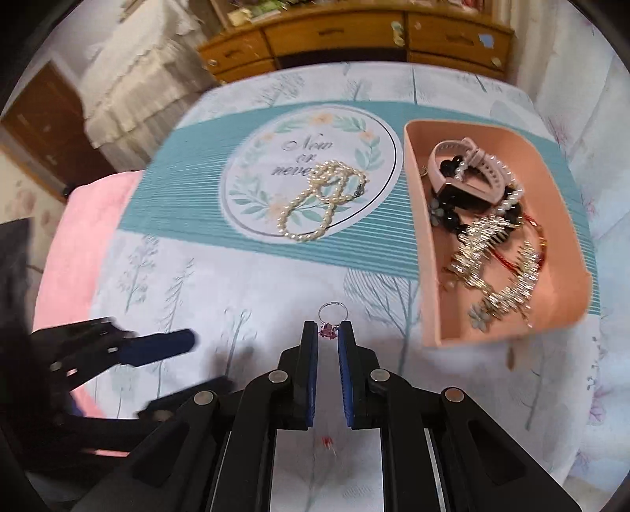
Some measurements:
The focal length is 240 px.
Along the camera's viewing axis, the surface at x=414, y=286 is 6.6 in out.
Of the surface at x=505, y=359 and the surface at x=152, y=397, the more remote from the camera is the surface at x=152, y=397.
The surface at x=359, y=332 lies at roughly 6.5 in from the camera.
